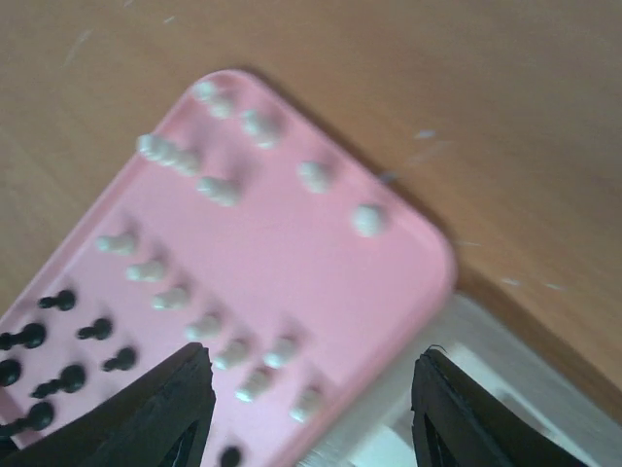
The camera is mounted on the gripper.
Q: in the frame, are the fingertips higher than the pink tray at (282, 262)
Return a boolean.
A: false
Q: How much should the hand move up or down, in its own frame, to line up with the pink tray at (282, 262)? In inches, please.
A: down 2.2 in
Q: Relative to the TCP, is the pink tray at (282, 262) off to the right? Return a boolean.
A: false
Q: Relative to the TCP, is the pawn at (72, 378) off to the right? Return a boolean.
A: false
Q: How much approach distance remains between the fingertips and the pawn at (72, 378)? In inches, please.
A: 4.9 in
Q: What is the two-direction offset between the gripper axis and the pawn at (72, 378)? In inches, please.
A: left 6.9 in and down 5.6 in
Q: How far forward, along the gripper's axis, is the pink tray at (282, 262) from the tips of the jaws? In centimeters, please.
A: 15.0 cm
